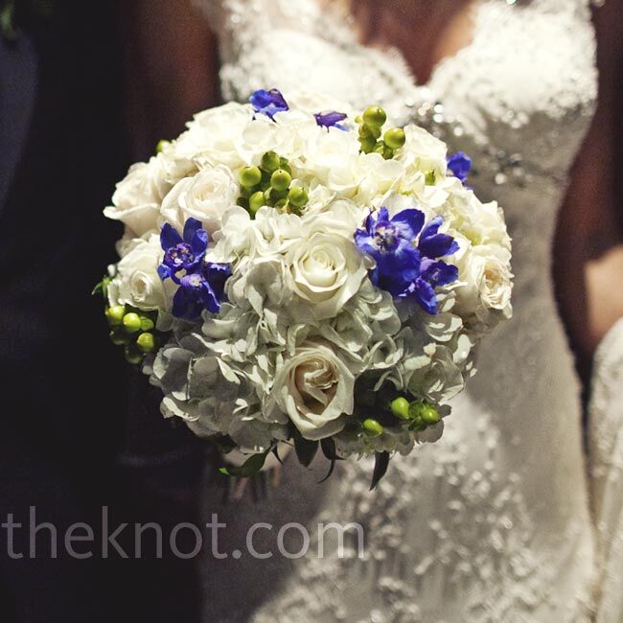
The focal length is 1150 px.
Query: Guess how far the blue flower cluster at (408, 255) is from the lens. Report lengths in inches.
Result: Roughly 28.1in
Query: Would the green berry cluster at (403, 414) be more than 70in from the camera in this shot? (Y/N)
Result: N
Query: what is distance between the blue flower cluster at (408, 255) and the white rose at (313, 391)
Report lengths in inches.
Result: Roughly 4.0in
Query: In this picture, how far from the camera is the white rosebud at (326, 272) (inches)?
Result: Roughly 27.8in
